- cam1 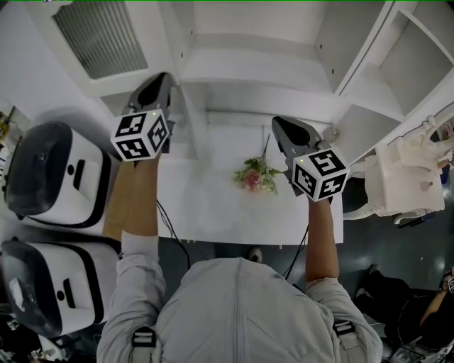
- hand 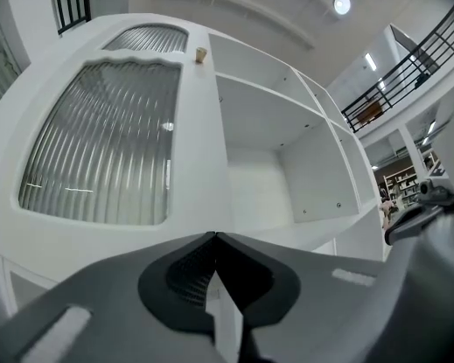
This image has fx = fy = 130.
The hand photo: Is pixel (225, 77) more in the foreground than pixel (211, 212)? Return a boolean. false
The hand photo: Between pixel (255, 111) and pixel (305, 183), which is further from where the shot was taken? I think pixel (305, 183).
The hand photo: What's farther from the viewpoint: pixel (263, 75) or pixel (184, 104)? Pixel (263, 75).
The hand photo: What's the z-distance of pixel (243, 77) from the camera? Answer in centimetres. 48.1 cm or so.
